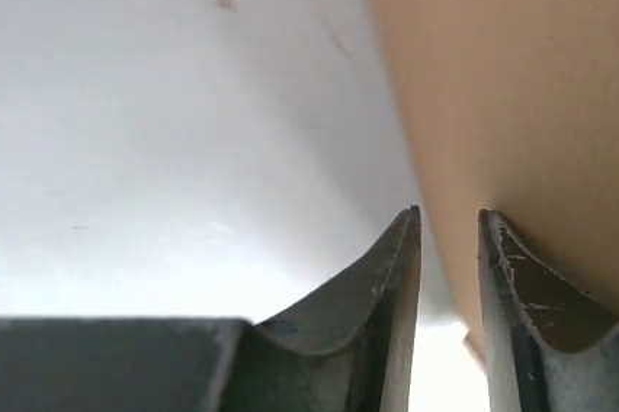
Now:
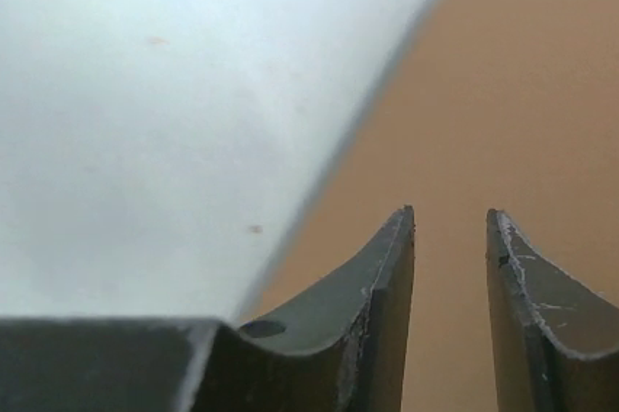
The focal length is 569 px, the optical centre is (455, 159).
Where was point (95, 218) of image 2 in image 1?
out of view
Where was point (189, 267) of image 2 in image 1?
[97, 33]
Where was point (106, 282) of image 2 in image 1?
out of view
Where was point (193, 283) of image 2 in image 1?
[105, 59]
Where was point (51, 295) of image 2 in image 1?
out of view
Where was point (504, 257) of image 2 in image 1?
on the gripper
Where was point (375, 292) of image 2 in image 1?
on the gripper
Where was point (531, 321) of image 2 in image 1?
on the gripper
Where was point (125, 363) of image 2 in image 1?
on the gripper
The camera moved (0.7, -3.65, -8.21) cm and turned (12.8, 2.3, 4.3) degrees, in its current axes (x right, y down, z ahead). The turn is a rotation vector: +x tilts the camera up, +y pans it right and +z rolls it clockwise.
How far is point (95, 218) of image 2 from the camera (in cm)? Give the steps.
Same point in image 1: out of view, so can't triangulate
Estimated depth ≈ 20.7 cm
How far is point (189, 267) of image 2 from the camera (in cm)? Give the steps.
Same point in image 1: (97, 33)
Lens distortion: too large to triangulate
Estimated depth ≈ 22.6 cm
